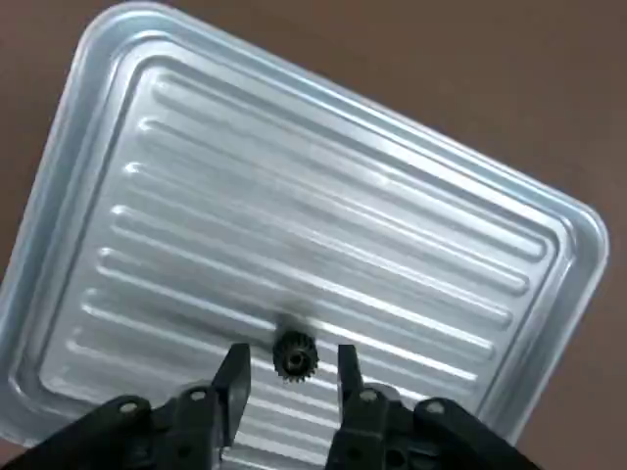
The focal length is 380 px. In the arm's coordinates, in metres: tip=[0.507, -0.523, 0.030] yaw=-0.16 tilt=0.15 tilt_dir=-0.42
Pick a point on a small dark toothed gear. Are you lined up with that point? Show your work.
Small dark toothed gear: pixel (295, 352)
Spot straight below the gripper: (291, 340)
Error right in the picture ≈ 0.002 m
Error up in the picture ≈ -0.005 m
Picture right, in the arm's axes = (cos(yaw), sin(yaw)) = (cos(-0.16), sin(-0.16)) = (0.987, -0.159)
Picture up, in the arm's axes = (-sin(yaw), cos(yaw)) = (0.159, 0.987)
Move = error right × picture right + error up × picture up = 0.002 × (0.987, -0.159) + (-0.005) × (0.159, 0.987) = (0.001, -0.005) m
Target = tip + move = (0.507, -0.523) + (0.001, -0.005) = (0.508, -0.528) m
Distance to move = √(0.001² + (-0.005)²) = 0.005 m
Lined up (within 0.02 m)? 0.005 < 0.02, so yes
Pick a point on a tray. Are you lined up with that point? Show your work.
Tray: pixel (222, 195)
Spot straight below the gripper: (291, 340)
Error right in the picture ≈ -0.029 m
Error up in the picture ≈ 0.068 m
Picture right, in the arm's axes = (cos(yaw), sin(yaw)) = (cos(-0.16), sin(-0.16)) = (0.987, -0.159)
Picture up, in the arm's axes = (-sin(yaw), cos(yaw)) = (0.159, 0.987)
Move = error right × picture right + error up × picture up = -0.029 × (0.987, -0.159) + 0.068 × (0.159, 0.987) = (-0.018, 0.072) m
Target = tip + move = (0.507, -0.523) + (-0.018, 0.072) = (0.489, -0.451) m
Distance to move = √((-0.018)² + 0.072²) = 0.074 m
Lined up (within 0.02 m)? 0.074 ≥ 0.02, so no
